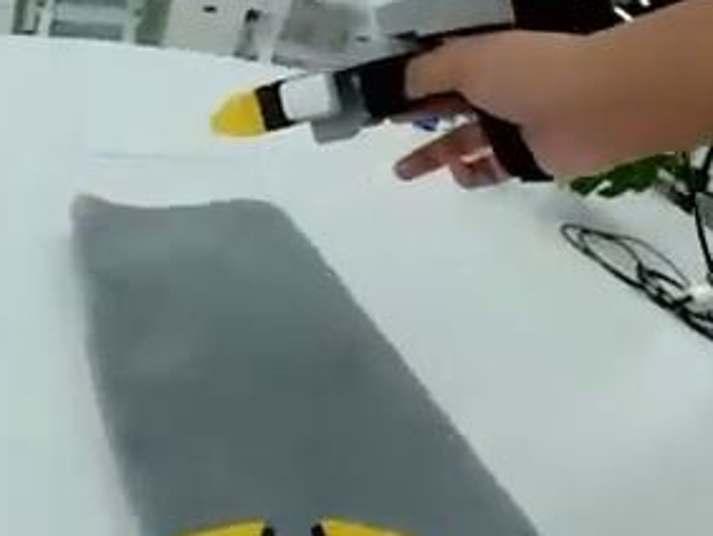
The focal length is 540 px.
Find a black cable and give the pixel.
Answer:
(711,324)

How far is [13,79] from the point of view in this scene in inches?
23.83

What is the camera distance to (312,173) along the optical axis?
619mm

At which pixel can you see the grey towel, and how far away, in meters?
(259,377), 0.300 meters

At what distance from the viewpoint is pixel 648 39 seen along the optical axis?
0.618ft

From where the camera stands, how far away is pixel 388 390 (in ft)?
1.08

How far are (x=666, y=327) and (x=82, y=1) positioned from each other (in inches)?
105.65

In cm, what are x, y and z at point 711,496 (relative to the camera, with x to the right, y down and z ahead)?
(29.4, 18.1, 33.7)

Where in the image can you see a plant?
[635, 173]

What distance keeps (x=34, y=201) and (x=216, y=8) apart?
255.7 cm

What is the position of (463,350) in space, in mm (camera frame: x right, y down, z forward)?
(82, 62, 401)

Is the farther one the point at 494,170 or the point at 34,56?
the point at 34,56

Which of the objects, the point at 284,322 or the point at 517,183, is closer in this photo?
the point at 284,322

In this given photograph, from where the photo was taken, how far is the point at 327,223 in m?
0.52

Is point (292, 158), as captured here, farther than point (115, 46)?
No

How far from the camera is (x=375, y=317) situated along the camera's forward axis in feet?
1.31

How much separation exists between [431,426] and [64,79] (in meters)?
0.68

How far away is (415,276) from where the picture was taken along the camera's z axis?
1.568ft

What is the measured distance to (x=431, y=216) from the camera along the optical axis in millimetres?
628

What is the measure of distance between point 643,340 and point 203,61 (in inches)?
36.25
